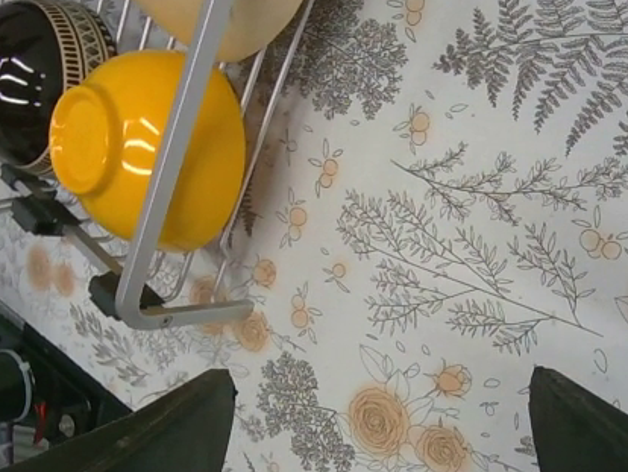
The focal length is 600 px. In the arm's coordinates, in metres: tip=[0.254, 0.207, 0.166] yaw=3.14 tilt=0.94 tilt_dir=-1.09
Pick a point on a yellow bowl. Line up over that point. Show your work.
Yellow bowl: pixel (106, 131)
Spot straight below the gripper: (560, 325)
Offset right in the picture ≈ -0.181 m
Offset up in the picture ≈ 0.091 m
Picture right, in the arm's axes = (cos(yaw), sin(yaw)) = (cos(3.14), sin(3.14)) = (-1.000, 0.002)
Picture up, in the arm's axes = (-sin(yaw), cos(yaw)) = (-0.002, -1.000)
Move = offset right · picture right + offset up · picture up = -0.181 · (-1.000, 0.002) + 0.091 · (-0.002, -1.000) = (0.181, -0.091) m
New position = tip + move = (0.254, 0.207) + (0.181, -0.091) = (0.435, 0.116) m
Distance to move = √(0.181² + (-0.091)²) = 0.203 m
Already lined up (within 0.02 m)? 0.203 ≥ 0.02, so no
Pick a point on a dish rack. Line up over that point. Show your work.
Dish rack: pixel (120, 292)
Spot straight below the gripper: (560, 325)
Offset right in the picture ≈ -0.190 m
Offset up in the picture ≈ 0.015 m
Picture right, in the arm's axes = (cos(yaw), sin(yaw)) = (cos(3.14), sin(3.14)) = (-1.000, 0.002)
Picture up, in the arm's axes = (-sin(yaw), cos(yaw)) = (-0.002, -1.000)
Move = offset right · picture right + offset up · picture up = -0.190 · (-1.000, 0.002) + 0.015 · (-0.002, -1.000) = (0.190, -0.015) m
New position = tip + move = (0.254, 0.207) + (0.190, -0.015) = (0.444, 0.192) m
Distance to move = √(0.190² + (-0.015)²) = 0.191 m
Already lined up (within 0.02 m)? 0.191 ≥ 0.02, so no
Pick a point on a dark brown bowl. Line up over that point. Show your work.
Dark brown bowl: pixel (29, 49)
Spot straight below the gripper: (560, 325)
Offset right in the picture ≈ -0.271 m
Offset up in the picture ≈ 0.148 m
Picture right, in the arm's axes = (cos(yaw), sin(yaw)) = (cos(3.14), sin(3.14)) = (-1.000, 0.002)
Picture up, in the arm's axes = (-sin(yaw), cos(yaw)) = (-0.002, -1.000)
Move = offset right · picture right + offset up · picture up = -0.271 · (-1.000, 0.002) + 0.148 · (-0.002, -1.000) = (0.271, -0.149) m
New position = tip + move = (0.254, 0.207) + (0.271, -0.149) = (0.525, 0.058) m
Distance to move = √(0.271² + (-0.149)²) = 0.309 m
Already lined up (within 0.02 m)? 0.309 ≥ 0.02, so no
